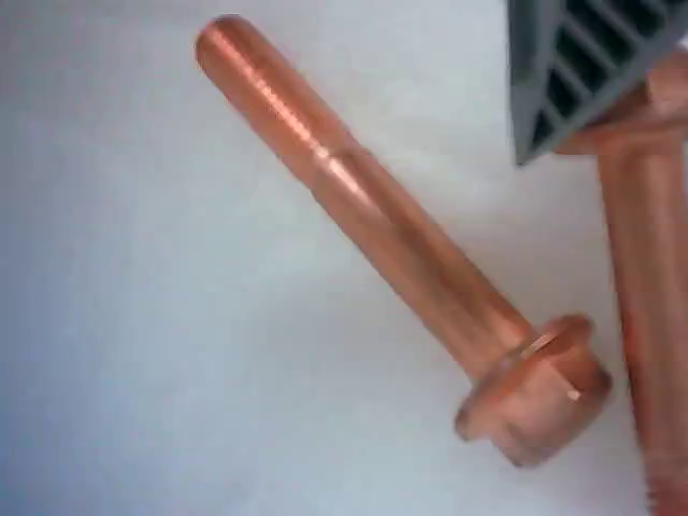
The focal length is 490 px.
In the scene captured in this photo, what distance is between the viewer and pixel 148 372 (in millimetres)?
130

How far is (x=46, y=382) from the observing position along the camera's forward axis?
12.3 cm

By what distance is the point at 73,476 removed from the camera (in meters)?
0.127

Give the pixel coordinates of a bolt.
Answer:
(375,219)

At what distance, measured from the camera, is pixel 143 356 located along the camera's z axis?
12.9 cm

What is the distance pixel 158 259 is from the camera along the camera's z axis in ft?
0.419

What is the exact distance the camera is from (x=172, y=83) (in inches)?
4.86

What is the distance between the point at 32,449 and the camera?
0.124 meters

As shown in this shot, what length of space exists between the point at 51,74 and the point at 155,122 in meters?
0.025

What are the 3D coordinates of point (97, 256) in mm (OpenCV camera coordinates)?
(-59, 1, 123)

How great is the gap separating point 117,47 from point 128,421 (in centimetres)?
9.5

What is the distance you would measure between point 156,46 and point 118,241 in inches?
1.94

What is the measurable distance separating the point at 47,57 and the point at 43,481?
105mm

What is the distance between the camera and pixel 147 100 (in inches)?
4.82

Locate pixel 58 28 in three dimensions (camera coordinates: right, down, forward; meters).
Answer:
(-0.065, -0.053, 0.115)
